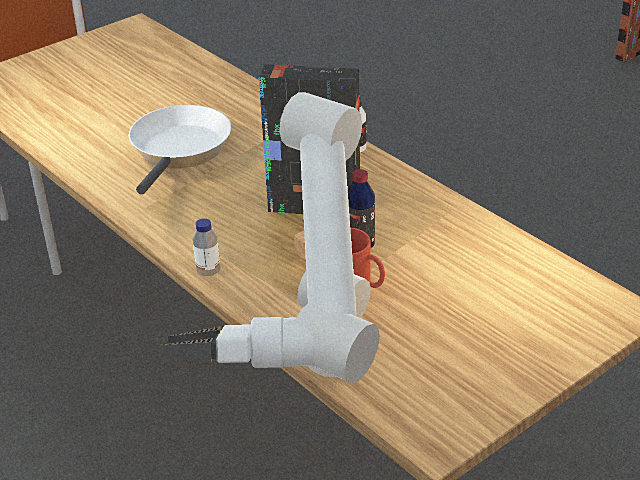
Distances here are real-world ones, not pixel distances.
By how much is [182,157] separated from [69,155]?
29.7 centimetres

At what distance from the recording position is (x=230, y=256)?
2273 millimetres

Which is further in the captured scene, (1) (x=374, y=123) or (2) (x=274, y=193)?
(1) (x=374, y=123)

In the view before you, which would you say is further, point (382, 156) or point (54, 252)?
point (54, 252)

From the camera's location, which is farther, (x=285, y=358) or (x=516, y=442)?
(x=516, y=442)

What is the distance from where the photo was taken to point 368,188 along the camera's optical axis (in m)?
2.207

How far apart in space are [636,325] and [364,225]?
1.838 feet

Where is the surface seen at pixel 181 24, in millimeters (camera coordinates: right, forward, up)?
(-602, 4829, 936)

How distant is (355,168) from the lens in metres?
2.295

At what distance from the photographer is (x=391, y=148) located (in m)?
3.950

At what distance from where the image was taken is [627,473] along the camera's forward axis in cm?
270.3

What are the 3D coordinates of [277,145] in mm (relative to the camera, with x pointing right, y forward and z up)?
(-88, 2293, 195)

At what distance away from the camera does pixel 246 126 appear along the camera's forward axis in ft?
8.842

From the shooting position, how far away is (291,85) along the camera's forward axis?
2204 millimetres

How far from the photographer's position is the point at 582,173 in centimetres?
378.1

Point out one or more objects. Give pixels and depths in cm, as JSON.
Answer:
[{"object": "bottle", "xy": [362, 204], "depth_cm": 220.7}]

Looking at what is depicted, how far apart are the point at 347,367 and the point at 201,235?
0.748 meters

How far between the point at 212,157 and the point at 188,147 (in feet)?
0.258
